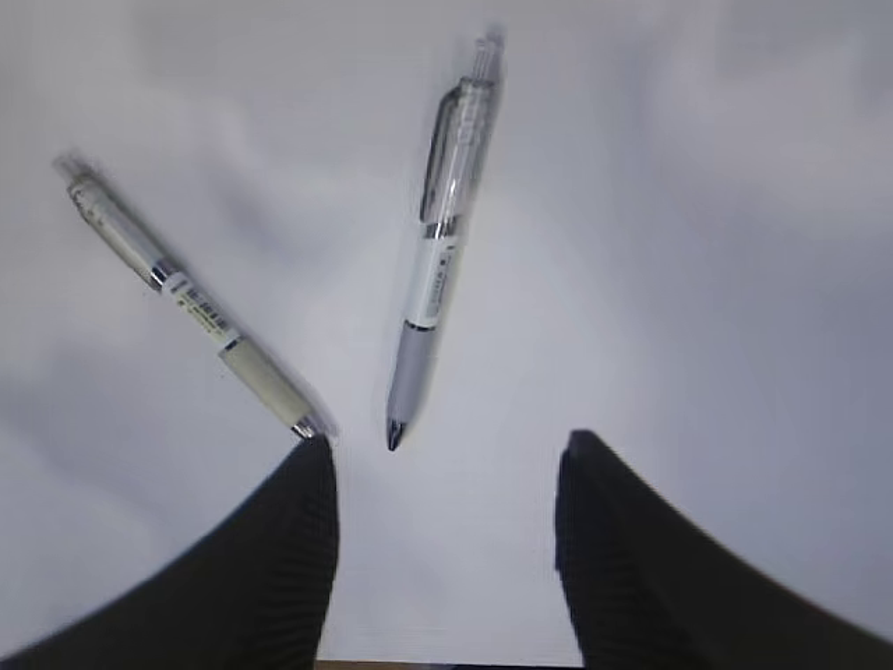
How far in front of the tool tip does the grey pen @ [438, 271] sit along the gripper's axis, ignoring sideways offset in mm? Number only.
114
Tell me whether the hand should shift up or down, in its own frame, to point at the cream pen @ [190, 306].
down
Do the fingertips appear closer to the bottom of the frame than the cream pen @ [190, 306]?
Yes
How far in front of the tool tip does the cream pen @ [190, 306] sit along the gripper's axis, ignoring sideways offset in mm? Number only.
140
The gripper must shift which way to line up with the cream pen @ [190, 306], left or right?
left
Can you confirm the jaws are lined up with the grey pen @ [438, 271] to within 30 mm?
Yes
